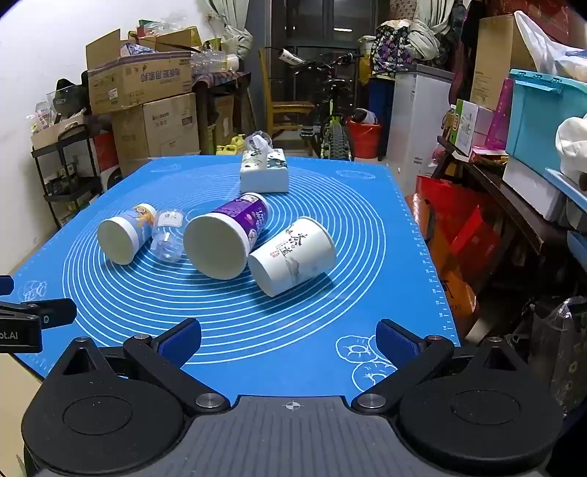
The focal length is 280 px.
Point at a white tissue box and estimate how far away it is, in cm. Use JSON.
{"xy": [259, 178], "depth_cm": 48.1}
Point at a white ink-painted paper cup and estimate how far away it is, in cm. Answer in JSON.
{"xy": [302, 250], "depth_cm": 27.6}
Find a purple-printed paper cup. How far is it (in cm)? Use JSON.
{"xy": [219, 239], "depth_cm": 28.6}
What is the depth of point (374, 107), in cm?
203.1
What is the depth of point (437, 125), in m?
1.191
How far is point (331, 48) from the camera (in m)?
2.361
